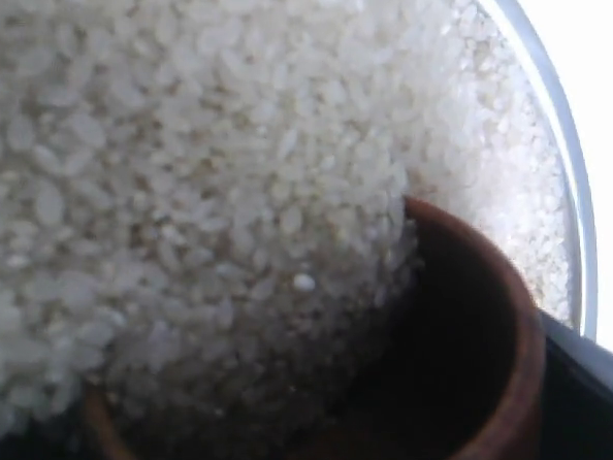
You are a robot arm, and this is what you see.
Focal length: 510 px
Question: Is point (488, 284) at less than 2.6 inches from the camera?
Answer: no

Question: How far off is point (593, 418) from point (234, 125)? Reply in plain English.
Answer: 2.8 inches or so.

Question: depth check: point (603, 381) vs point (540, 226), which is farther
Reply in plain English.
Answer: Point (540, 226), by depth.

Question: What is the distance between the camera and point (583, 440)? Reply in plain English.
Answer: Close to 3.1 inches.

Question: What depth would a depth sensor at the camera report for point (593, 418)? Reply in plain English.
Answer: Its depth is about 3.0 inches.

